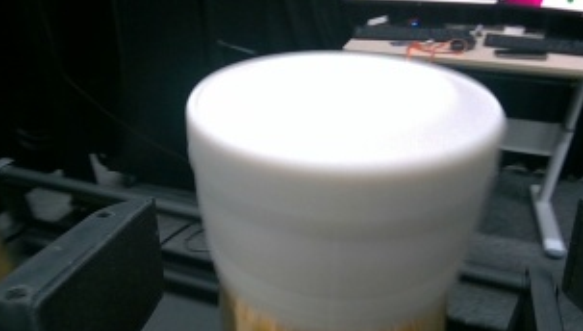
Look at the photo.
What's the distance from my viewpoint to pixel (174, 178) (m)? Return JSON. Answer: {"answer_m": 1.94}
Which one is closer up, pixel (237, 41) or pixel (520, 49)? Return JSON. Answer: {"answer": "pixel (520, 49)"}
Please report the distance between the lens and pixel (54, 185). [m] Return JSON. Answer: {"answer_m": 0.33}
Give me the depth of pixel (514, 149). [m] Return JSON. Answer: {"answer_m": 1.84}
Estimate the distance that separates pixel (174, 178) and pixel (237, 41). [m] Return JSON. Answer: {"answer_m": 0.67}
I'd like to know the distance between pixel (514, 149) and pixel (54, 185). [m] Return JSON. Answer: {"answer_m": 1.93}
